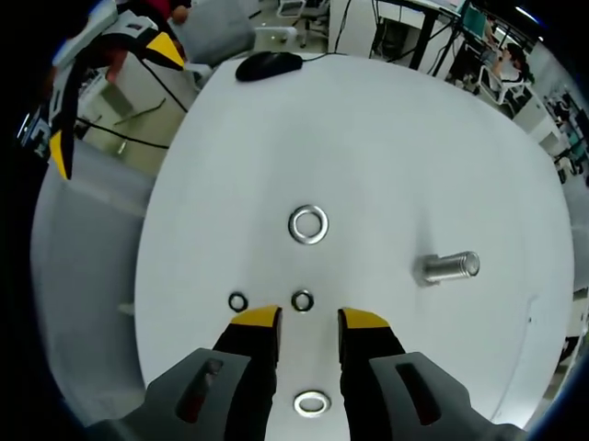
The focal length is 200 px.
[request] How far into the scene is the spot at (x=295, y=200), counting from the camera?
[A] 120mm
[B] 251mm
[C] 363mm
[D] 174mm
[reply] [D]
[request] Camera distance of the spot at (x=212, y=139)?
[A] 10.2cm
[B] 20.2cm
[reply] [B]
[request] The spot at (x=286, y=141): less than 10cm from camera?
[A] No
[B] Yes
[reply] [A]
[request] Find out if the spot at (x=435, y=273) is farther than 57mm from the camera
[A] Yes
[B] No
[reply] [A]
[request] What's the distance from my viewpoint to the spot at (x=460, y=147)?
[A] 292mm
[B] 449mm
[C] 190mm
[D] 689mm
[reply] [C]
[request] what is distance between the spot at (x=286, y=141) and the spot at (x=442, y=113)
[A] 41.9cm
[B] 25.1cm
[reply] [B]
